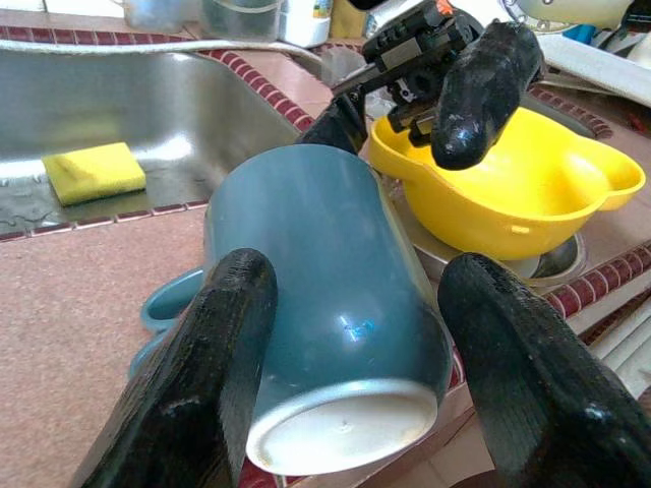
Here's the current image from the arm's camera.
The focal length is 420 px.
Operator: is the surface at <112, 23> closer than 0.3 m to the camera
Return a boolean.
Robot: false
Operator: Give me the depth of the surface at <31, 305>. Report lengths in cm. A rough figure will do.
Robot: 17 cm, roughly.
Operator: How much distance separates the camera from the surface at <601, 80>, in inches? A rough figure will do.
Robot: Roughly 23 in from the viewpoint.
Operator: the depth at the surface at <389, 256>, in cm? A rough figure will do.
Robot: It's roughly 12 cm from the lens.
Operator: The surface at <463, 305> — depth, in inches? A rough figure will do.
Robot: Maybe 4 in.
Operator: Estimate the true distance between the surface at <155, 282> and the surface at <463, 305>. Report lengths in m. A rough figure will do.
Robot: Close to 0.15 m.
